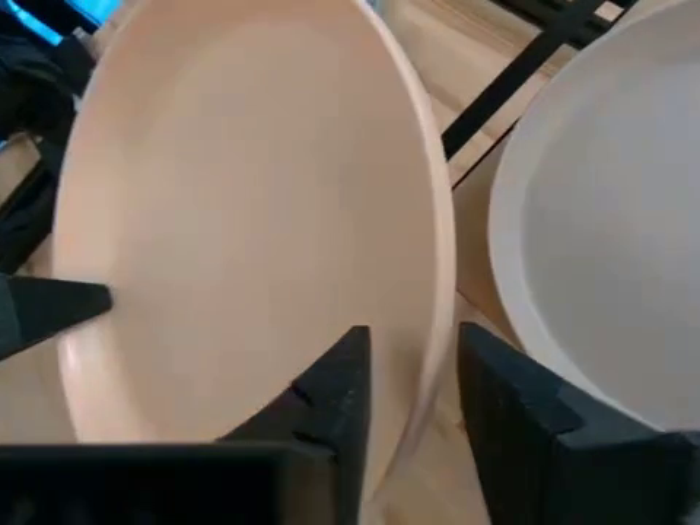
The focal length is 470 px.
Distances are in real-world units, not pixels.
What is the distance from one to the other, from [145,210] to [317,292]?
0.332ft

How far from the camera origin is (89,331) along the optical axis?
0.21m

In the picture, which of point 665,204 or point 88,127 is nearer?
point 665,204

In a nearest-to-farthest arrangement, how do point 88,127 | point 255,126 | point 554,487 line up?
point 554,487
point 255,126
point 88,127

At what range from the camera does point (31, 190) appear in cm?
57.2

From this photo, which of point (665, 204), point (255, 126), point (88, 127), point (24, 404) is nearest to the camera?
point (255, 126)

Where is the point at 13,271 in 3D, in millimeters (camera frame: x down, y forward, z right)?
(11, 582, -403)

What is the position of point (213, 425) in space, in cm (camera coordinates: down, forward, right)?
(5.6, 16.3, -4.6)

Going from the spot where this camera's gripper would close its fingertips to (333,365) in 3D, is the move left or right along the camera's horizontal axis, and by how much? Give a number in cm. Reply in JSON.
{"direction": "left", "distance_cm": 1.8}

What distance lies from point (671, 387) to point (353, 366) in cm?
15.4

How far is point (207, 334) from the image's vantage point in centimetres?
17.4

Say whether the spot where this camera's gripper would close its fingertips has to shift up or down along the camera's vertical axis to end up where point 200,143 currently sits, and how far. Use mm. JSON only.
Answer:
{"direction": "up", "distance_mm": 64}

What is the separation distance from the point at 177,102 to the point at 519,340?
0.557ft

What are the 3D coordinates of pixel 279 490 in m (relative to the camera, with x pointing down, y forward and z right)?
(0.017, 0.035, -0.005)

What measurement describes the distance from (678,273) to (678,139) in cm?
5.7

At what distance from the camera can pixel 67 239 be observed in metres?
0.21

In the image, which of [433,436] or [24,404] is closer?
[433,436]

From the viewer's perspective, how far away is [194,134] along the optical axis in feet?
0.60

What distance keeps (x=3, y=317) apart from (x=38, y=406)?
406 millimetres

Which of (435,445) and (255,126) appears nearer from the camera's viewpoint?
(255,126)

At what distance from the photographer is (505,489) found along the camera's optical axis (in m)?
0.07

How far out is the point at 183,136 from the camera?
0.19 meters

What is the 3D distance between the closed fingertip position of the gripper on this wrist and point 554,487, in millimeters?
51

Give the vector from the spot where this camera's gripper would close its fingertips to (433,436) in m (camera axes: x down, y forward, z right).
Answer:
(0.109, 0.235, 0.046)

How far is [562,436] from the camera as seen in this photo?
5.8 cm

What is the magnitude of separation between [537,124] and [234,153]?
13.3 centimetres

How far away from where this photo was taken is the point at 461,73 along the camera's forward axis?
403mm
